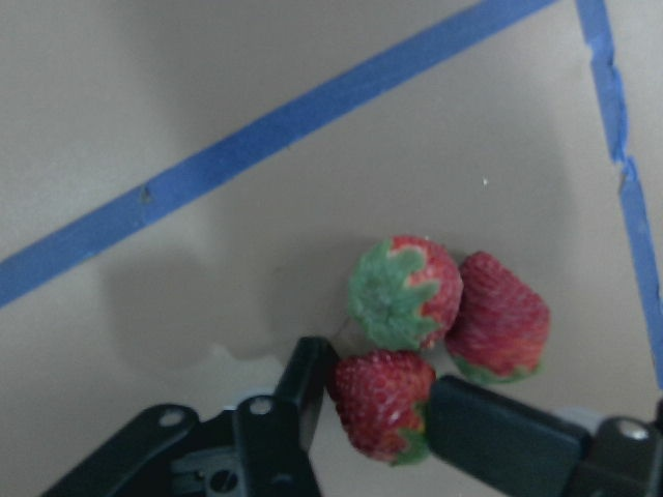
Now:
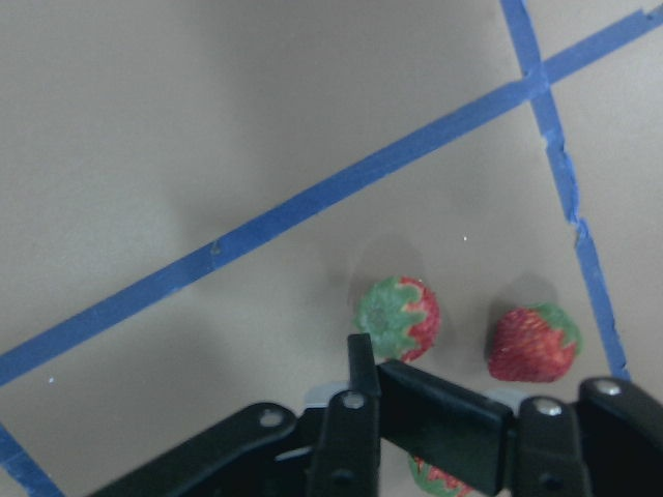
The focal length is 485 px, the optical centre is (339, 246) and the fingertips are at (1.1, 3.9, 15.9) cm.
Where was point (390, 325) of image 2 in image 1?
[394, 310]
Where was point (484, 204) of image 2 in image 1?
[509, 135]
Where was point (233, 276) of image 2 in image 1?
[172, 235]
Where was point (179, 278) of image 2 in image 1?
[95, 237]
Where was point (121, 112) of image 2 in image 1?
out of view
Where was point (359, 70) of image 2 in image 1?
out of view
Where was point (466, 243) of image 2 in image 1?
[485, 187]
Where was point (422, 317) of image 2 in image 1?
[434, 288]
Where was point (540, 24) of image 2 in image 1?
out of view
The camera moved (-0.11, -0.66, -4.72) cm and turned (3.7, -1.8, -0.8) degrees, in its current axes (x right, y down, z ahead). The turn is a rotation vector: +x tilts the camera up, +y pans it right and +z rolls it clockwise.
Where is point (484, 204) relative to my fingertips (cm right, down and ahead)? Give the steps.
Match in image 1: (509, 135)
Lens distortion: small
Corrected for the turn = (509, 135) rotated by (-3.7, 1.8, 0.8) degrees = (525, 169)
Parallax in x = 525 - 484 = 41 px
Pixels from centre = 525 - 339 = 186 px
Depth = (focal length * move right - pixels from centre * move ahead) / parallax = (485 * (-0.11) - 186 * (-4.72)) / 41 = (-53.35 - (-877.92)) / 41 = 824.57 / 41 = 20.1 cm
Right of the camera = (x - centre x) * depth / focal length = (484 - 339) * 20.1 / 485 = 6.0 cm
Down from the camera = (y - centre y) * depth / focal length = (204 - 246) * 20.1 / 485 = -1.7 cm
From the fingertips = (right, down, depth) - fingertips = (6.0, -1.7, 20.1) - (1.1, 3.9, 15.9) = (4.9, -5.6, 4.2) cm
If I closed now, would that point be between the fingertips? no
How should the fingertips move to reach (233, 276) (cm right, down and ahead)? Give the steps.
Match in image 1: (172, 235)
Lens distortion: small
Corrected for the turn = (172, 235) rotated by (-3.7, 1.8, 0.8) degrees = (189, 264)
Parallax in x = 189 - 233 = -44 px
Pixels from centre = 189 - 339 = -150 px
Depth = (focal length * move right - pixels from centre * move ahead) / parallax = (485 * (-0.11) - (-150) * (-4.72)) / (-44) = (-53.35 - 708) / (-44) = -761.35 / (-44) = 17.3 cm
Right of the camera = (x - centre x) * depth / focal length = (233 - 339) * 17.3 / 485 = -3.8 cm
Down from the camera = (y - centre y) * depth / focal length = (276 - 246) * 17.3 / 485 = 1.1 cm
From the fingertips = (right, down, depth) - fingertips = (-3.8, 1.1, 17.3) - (1.1, 3.9, 15.9) = (-4.9, -2.8, 1.4) cm
If I closed now, would that point be between the fingertips? no
